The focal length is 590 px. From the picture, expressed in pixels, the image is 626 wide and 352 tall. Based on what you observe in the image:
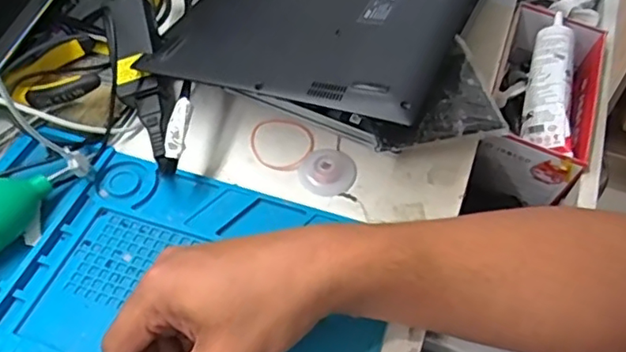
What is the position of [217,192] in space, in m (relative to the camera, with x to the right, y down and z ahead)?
(-0.073, 0.013, 0.455)

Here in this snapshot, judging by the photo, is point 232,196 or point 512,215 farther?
point 232,196

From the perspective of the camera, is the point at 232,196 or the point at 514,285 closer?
the point at 514,285

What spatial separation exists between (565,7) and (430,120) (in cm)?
30.5

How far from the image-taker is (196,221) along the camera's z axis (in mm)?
440

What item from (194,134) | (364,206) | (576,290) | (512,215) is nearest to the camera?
(576,290)

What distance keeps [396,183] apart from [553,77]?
19.1 centimetres

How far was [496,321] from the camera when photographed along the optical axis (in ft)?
1.121

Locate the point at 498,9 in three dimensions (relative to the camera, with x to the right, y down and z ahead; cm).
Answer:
(19.2, -17.3, 59.1)

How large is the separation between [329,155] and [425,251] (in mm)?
156

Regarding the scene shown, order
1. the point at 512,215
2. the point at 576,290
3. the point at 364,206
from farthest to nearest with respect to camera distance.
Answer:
the point at 364,206
the point at 512,215
the point at 576,290

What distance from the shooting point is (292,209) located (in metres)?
0.446

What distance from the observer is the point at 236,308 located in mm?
308

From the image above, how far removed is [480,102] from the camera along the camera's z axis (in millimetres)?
461

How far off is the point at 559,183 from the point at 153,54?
0.362m

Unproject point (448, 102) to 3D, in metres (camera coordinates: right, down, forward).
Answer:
(0.108, -0.059, 0.458)

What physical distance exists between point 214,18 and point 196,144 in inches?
4.44

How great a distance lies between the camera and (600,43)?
0.564 m

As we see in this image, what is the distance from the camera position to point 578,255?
34.2cm

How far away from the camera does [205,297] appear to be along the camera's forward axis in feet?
1.009

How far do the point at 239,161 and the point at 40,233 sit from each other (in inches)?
6.05

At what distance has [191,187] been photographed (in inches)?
18.09

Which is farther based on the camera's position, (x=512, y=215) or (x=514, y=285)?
(x=512, y=215)
